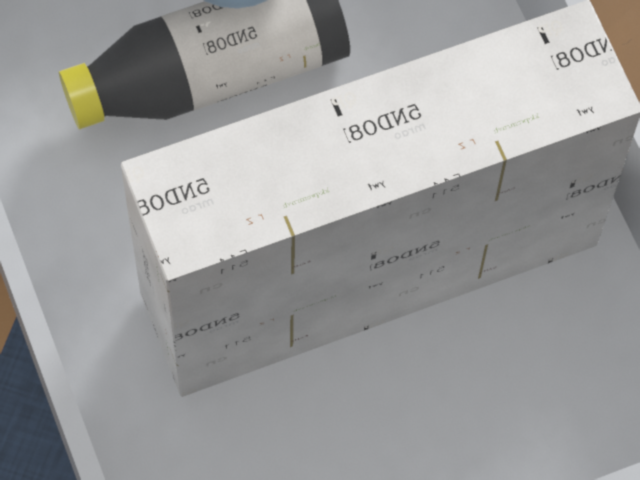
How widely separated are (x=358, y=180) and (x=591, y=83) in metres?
0.109

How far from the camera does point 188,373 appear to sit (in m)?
1.099

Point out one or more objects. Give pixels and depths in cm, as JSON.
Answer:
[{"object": "box", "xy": [379, 196], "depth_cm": 99.9}]

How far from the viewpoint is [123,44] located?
1158 mm

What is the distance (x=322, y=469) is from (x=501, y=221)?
145 mm

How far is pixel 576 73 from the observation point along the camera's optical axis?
1.021 meters

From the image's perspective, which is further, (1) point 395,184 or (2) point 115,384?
(2) point 115,384

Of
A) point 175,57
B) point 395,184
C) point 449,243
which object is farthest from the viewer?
point 175,57

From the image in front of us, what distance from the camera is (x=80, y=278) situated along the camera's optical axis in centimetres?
115.3

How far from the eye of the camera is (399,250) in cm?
105.7

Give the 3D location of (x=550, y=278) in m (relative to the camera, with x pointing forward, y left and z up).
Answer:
(1.151, -0.111, -0.018)

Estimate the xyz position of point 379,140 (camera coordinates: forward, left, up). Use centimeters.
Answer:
(100.8, -2.5, 4.2)

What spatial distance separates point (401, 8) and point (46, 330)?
0.272m

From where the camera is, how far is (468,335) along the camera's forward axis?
113.9 centimetres

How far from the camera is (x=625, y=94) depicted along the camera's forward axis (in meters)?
1.018

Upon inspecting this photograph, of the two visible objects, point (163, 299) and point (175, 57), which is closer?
point (163, 299)

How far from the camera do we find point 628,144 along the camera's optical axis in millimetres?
1046
